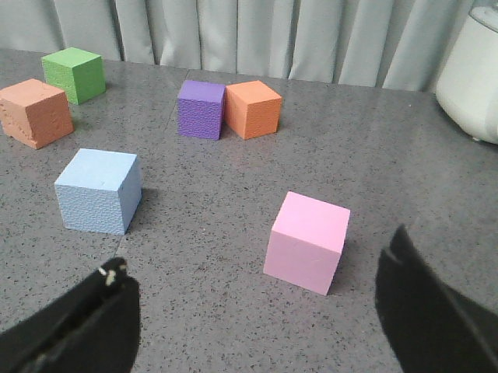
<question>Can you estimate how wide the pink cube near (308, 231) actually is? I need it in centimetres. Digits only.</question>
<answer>6.1</answer>
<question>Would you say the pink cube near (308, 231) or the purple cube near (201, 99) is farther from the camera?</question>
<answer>purple cube</answer>
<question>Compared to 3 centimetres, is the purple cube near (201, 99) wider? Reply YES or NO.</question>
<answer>YES</answer>
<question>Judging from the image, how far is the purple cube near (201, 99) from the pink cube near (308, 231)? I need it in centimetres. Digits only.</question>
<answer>26.7</answer>
